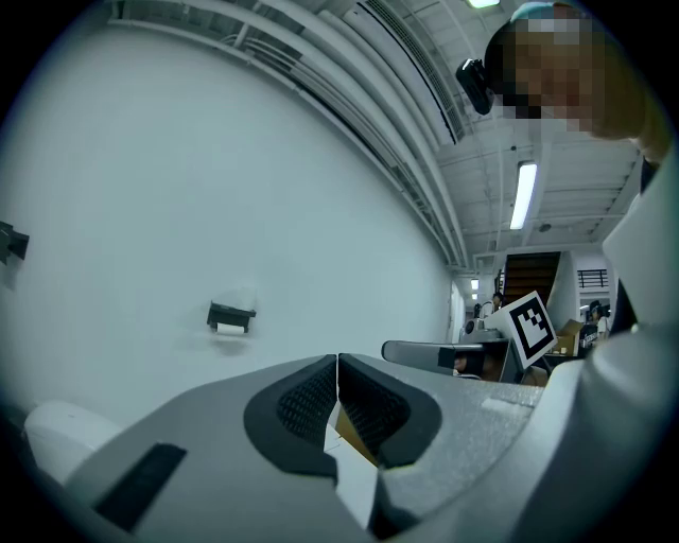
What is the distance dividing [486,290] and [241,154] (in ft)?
23.945

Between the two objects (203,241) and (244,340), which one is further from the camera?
(244,340)

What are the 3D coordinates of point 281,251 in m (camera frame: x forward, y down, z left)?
(0.772, -0.095, 0.291)

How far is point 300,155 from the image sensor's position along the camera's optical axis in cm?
86.6

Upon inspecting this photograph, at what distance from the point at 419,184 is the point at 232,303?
2.051 meters

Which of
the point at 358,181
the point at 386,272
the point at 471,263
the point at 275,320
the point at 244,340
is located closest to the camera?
the point at 244,340

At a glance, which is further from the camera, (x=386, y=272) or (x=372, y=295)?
(x=386, y=272)

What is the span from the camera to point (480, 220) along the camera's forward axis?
215.5cm

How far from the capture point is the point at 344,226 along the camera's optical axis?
109.4cm

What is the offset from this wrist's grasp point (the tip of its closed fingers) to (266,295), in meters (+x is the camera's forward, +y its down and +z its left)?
(0.597, 0.062, 0.349)

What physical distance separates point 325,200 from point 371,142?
34.95 inches

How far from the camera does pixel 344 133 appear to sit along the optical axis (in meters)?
1.177

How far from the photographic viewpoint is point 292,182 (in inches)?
32.49

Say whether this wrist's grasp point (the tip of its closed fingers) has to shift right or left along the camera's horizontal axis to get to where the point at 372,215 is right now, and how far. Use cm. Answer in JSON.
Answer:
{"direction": "right", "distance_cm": 28.5}

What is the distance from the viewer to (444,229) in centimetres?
210.8

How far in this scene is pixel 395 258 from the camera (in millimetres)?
1595

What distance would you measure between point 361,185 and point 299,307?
1.112m

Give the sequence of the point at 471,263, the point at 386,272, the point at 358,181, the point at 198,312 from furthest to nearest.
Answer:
the point at 471,263 → the point at 386,272 → the point at 358,181 → the point at 198,312

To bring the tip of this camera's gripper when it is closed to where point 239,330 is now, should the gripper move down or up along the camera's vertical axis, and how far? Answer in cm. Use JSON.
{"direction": "down", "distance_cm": 17.3}

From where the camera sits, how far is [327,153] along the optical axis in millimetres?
1020

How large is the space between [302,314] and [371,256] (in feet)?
2.454

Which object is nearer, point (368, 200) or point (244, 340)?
point (244, 340)

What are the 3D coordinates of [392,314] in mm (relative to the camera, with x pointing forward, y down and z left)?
(1496, 429, -511)

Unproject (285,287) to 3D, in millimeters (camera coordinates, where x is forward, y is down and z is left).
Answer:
(778, 86, 270)

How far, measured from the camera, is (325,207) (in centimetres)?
98.4

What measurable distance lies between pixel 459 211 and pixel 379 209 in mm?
1744

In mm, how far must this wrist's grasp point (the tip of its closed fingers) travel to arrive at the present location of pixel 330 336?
918
